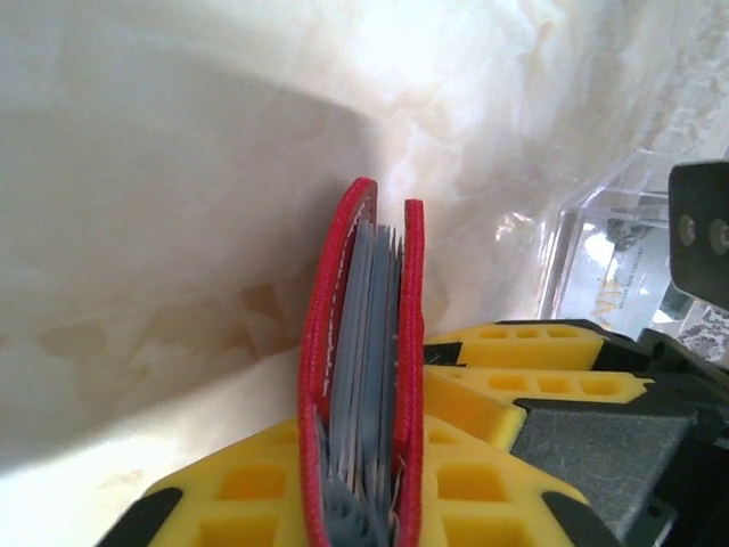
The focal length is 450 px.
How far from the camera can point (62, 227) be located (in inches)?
2.64

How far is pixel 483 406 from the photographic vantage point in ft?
0.367

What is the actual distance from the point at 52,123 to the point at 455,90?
94 mm

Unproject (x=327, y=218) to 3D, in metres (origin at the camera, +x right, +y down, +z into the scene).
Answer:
(-0.007, -0.014, 0.106)

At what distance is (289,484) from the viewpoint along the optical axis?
0.224 feet

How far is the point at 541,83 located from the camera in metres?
0.150

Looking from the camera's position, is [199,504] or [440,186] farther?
[440,186]

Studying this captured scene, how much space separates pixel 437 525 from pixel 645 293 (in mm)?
229

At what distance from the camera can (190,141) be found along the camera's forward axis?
0.248 feet

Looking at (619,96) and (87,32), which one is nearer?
(87,32)

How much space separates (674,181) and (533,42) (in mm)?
66

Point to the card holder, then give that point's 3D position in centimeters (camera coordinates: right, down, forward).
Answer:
(359,296), at (0.0, 0.3, 7.8)

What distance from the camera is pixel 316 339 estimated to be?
2.81 inches

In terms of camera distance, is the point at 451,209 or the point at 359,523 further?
the point at 451,209

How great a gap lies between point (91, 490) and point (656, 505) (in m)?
0.130

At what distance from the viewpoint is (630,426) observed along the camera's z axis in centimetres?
10.1

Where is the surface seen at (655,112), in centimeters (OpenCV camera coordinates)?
(17.2, -9.5, 25.5)

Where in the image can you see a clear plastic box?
(615, 239)

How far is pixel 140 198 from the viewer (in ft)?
0.241
